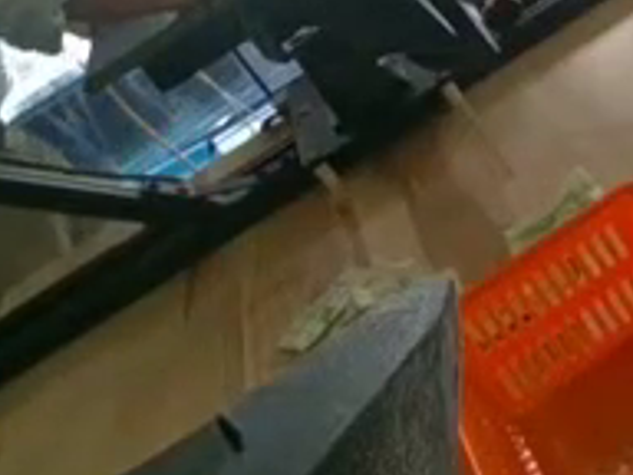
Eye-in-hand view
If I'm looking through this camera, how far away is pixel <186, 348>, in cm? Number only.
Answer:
71.3
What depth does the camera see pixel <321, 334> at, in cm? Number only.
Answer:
61.7
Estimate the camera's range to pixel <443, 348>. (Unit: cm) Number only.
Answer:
9.6
